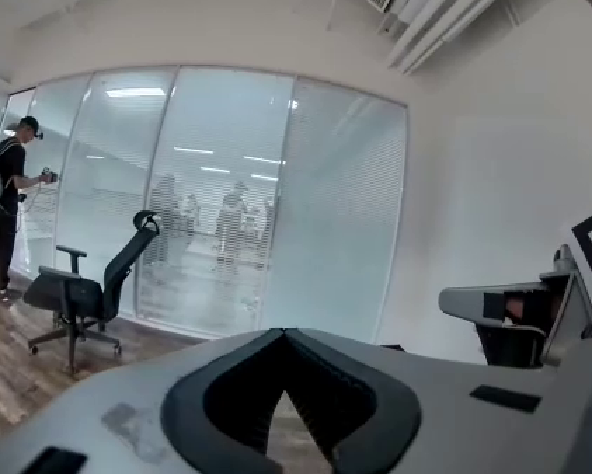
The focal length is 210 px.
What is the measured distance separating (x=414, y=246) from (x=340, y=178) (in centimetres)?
91.4

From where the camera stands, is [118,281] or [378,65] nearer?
[118,281]

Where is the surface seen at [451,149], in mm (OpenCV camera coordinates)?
(1396, -762, 1592)

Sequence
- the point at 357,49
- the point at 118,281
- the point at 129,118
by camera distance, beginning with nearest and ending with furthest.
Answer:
the point at 118,281
the point at 129,118
the point at 357,49

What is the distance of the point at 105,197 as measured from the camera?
1431 millimetres

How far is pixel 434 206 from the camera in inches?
71.22

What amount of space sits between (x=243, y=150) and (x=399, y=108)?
1509 millimetres

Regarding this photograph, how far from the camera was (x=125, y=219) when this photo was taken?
4.836 feet

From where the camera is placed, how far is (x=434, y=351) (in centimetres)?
152.5

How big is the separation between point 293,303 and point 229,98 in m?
1.82

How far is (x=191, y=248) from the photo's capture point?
62.38 inches

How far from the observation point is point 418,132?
1746 millimetres

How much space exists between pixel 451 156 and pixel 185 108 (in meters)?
2.34

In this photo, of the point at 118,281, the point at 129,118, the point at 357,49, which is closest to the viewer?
the point at 118,281

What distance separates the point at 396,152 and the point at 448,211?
2.257ft

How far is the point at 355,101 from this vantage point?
5.481ft

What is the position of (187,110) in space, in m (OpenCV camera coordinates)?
(-0.906, -1.074, 1.476)

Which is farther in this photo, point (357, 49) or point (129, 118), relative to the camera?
point (357, 49)

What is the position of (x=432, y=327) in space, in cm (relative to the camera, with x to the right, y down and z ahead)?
(117.7, 77.9, 160.0)

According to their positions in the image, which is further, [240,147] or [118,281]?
[240,147]

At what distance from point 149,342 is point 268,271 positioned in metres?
1.14

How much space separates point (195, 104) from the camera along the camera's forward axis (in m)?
1.48

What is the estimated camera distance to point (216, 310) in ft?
5.43
